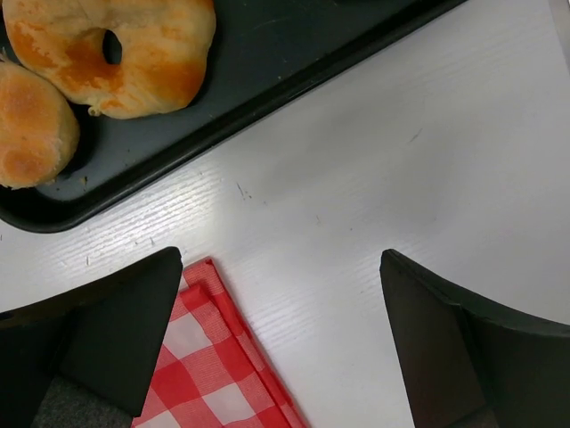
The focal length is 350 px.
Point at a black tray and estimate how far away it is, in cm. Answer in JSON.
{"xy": [278, 48], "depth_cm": 21.8}
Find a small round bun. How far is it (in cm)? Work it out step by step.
Location: (38, 122)
Endpoints: (39, 77), (39, 184)
Size in pixels = 184 - 77 = 107 px
Physical size ≈ 5.9 cm
Distance = focal length · physical size / size in pixels = 350 · 5.9 / 107 = 19.3 cm
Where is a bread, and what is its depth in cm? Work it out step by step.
Location: (165, 36)
Endpoints: (20, 59), (206, 59)
Size in pixels = 206 - 20 = 186 px
Physical size ≈ 10.0 cm
Distance = focal length · physical size / size in pixels = 350 · 10.0 / 186 = 18.8 cm
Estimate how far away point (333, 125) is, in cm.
22.9
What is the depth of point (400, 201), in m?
0.240
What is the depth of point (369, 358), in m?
0.260
